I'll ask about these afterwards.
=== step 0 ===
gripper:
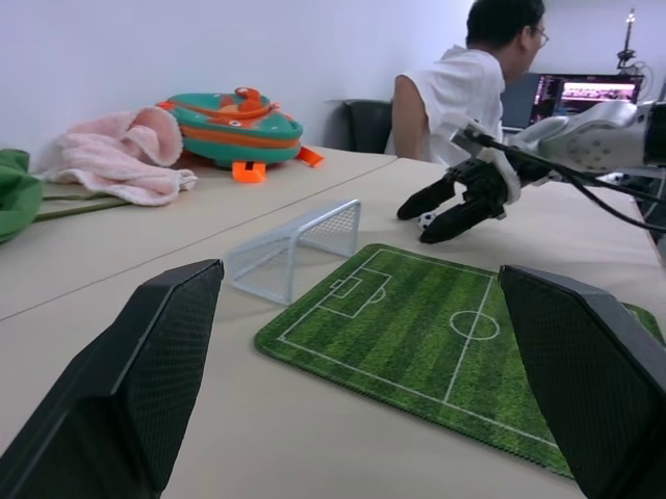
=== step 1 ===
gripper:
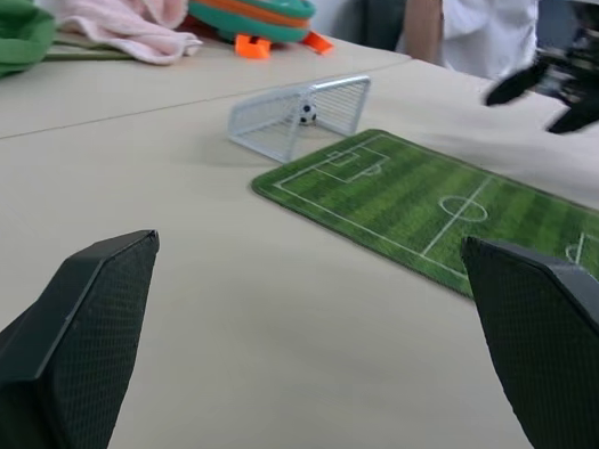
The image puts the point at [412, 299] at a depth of 22cm.
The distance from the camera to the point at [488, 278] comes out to 9cm.
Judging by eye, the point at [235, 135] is 35cm from the camera.
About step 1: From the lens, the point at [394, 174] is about 35cm away.
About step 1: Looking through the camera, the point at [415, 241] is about 27cm away.
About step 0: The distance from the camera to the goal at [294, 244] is 27cm.
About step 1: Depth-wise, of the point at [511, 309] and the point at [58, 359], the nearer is the point at [58, 359].
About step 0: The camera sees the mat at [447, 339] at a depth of 26cm.
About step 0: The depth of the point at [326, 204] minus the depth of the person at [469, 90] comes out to -52cm.
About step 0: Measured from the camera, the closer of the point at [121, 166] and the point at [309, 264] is the point at [309, 264].
